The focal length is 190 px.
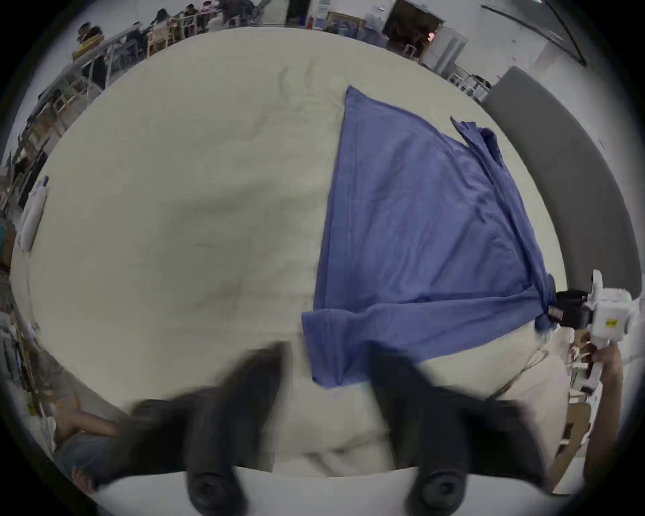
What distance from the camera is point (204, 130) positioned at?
16.2 centimetres

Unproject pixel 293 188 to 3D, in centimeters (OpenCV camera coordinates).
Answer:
(-2.7, -6.4, 16.6)

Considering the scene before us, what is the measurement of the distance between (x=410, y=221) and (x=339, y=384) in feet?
0.56

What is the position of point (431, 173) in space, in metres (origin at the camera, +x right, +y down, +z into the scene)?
(0.151, -0.119, 0.223)

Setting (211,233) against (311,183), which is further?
(311,183)

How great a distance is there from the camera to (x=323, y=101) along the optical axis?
0.716 feet

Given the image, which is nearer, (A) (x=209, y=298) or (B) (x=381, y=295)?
(A) (x=209, y=298)

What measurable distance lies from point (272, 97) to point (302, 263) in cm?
23.9

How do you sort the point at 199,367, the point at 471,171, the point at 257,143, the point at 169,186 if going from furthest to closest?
the point at 471,171 > the point at 257,143 > the point at 169,186 > the point at 199,367

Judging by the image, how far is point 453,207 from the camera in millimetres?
214

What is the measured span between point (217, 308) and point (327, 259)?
0.311ft

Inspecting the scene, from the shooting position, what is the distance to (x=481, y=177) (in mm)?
265

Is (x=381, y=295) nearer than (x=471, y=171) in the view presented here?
Yes

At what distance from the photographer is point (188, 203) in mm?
140

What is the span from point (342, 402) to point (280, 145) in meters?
0.25

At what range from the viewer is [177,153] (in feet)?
0.48

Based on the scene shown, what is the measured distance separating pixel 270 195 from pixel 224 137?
0.10 metres

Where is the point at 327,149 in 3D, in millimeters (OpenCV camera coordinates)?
(5, -119, 189)

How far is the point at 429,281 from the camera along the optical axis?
0.17 meters

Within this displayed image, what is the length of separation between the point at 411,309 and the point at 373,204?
10.8 cm

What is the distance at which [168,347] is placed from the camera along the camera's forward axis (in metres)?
0.11

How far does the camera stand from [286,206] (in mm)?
160

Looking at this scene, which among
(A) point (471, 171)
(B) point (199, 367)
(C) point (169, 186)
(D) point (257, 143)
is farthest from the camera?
(A) point (471, 171)
